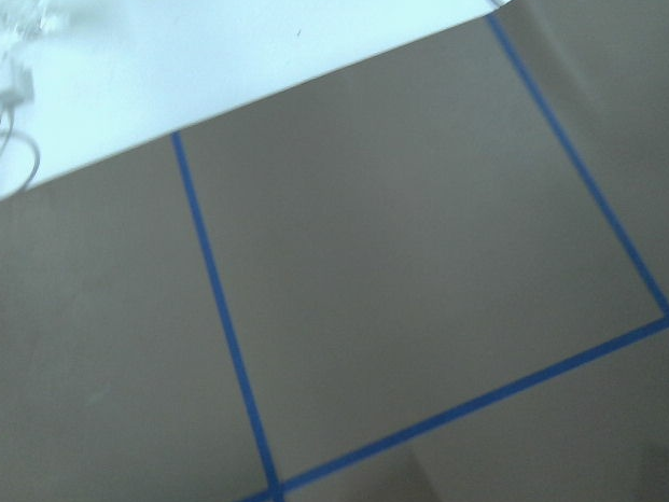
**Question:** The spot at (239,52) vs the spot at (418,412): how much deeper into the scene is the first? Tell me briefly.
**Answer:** 175 millimeters farther.

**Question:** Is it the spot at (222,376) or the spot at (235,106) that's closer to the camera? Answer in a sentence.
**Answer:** The spot at (222,376) is nearer the lens.

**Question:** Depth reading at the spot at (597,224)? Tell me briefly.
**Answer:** 519 millimeters from the camera.

